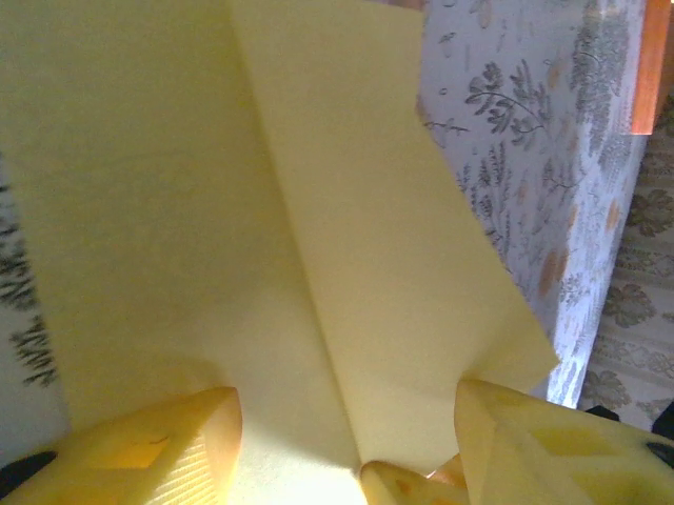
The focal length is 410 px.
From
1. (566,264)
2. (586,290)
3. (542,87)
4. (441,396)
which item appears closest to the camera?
(441,396)

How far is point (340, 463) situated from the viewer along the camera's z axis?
143 mm

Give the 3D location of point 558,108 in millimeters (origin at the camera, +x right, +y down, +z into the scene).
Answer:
(126, -83, 234)

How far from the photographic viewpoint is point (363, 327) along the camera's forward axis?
0.381 feet

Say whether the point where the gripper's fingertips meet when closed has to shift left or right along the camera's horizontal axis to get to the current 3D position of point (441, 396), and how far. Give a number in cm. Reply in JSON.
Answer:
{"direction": "right", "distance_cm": 2.8}

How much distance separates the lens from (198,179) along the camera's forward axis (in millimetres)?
80

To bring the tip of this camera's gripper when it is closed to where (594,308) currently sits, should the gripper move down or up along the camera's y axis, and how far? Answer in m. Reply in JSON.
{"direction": "down", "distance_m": 0.036}

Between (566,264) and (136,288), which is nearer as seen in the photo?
(136,288)

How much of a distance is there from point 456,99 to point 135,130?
0.11m

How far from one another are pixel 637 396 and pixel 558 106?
1.906 ft

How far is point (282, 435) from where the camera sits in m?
0.12

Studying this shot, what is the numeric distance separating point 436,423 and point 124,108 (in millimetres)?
118

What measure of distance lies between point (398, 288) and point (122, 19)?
0.08 m

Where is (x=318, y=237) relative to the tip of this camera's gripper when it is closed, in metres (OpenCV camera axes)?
(-0.007, -0.038, 0.011)

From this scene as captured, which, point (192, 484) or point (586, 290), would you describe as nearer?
point (192, 484)

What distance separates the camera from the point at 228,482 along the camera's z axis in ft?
0.28

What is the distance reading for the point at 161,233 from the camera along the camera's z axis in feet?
0.25

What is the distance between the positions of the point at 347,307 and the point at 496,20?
0.414ft

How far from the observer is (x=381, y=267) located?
4.25 inches

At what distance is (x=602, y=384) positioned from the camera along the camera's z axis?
25.24 inches

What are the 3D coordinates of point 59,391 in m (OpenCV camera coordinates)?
(-0.048, 0.024, 0.069)

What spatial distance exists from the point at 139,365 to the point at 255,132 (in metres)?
0.05

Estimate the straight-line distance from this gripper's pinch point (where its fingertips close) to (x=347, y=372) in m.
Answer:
0.03

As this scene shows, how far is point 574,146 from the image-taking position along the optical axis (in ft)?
0.91

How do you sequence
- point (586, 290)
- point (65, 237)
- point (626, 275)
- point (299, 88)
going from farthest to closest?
point (626, 275)
point (586, 290)
point (299, 88)
point (65, 237)

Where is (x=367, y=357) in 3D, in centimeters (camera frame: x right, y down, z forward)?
(0.8, 3.1, 12.1)

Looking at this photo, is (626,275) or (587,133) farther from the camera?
(626,275)
